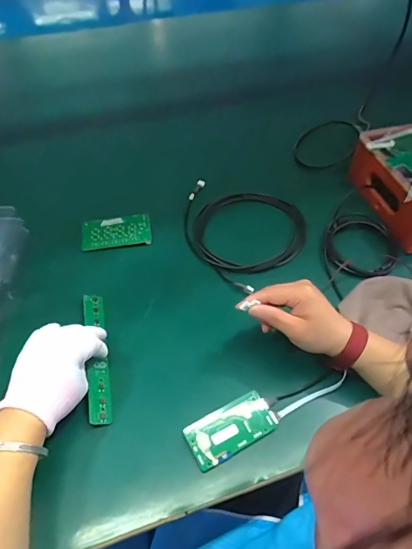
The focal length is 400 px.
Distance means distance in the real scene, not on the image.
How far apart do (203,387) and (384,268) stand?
0.320 metres

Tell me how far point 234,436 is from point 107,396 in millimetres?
155

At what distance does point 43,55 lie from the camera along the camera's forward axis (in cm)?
115.1

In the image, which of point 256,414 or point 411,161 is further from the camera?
point 411,161

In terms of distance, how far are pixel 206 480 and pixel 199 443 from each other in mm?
56

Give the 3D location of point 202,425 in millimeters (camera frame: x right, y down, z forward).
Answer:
(-4, 170, 450)

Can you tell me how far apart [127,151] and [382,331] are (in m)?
0.798

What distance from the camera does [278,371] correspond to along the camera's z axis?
501mm

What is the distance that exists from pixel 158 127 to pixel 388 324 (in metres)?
0.745

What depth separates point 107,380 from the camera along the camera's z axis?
486 millimetres

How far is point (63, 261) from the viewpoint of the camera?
1.928ft

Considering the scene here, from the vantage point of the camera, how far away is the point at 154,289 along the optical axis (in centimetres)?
58.9

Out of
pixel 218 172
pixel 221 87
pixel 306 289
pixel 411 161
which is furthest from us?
pixel 218 172

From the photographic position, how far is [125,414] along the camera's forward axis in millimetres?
468

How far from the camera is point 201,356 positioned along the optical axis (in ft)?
1.713

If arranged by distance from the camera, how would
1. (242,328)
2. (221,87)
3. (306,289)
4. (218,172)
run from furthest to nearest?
(218,172), (221,87), (242,328), (306,289)

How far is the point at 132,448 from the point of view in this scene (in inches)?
17.81

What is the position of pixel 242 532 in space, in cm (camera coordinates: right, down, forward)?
(4.3, 30.1, 46.8)

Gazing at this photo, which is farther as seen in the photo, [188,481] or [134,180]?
[134,180]

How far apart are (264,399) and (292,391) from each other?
38 mm

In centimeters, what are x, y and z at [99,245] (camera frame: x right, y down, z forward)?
(-16.4, -4.5, 61.5)

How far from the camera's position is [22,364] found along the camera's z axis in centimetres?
44.3
